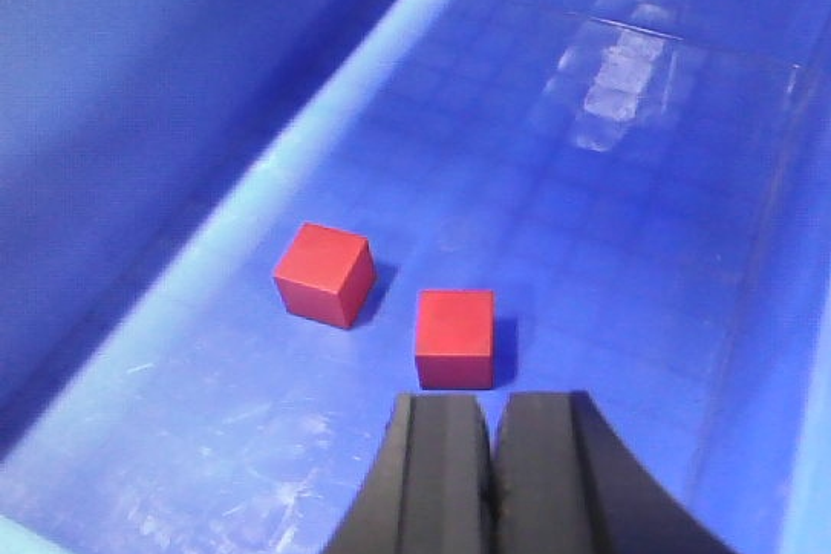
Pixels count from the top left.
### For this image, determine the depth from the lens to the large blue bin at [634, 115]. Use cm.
About 49.7 centimetres.

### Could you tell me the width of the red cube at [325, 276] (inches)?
About 1.9 inches.

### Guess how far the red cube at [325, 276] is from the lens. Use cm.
About 37.1 centimetres.

